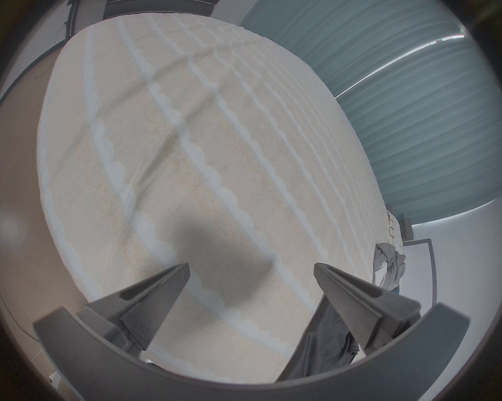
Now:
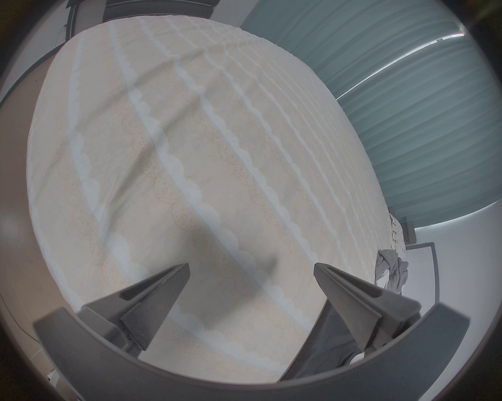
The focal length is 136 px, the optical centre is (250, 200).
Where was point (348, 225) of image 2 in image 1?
[347, 216]
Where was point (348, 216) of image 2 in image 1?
[347, 207]
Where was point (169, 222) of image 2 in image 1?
[193, 202]
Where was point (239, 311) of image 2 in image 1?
[254, 287]
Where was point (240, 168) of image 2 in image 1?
[253, 158]
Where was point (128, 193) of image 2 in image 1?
[154, 175]
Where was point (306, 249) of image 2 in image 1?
[311, 233]
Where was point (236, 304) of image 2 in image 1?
[252, 280]
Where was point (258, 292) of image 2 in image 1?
[271, 270]
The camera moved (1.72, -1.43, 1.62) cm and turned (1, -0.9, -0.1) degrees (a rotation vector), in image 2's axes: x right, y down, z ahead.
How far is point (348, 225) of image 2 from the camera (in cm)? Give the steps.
Same point in image 1: (347, 216)
Lens distortion: too large to triangulate
Depth ≈ 27.4 cm
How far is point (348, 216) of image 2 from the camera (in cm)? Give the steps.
Same point in image 1: (347, 207)
Lens distortion: too large to triangulate
Depth ≈ 28.3 cm
